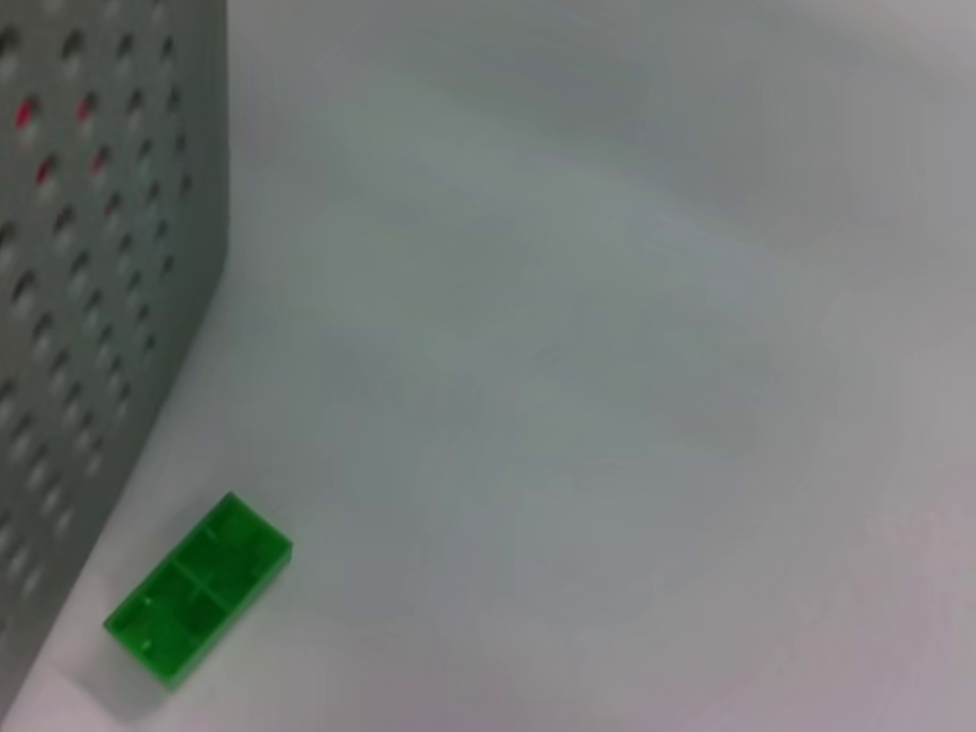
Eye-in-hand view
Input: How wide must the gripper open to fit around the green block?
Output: 0.7 in
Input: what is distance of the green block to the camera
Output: 7.6 in
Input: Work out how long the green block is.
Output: 1.2 in
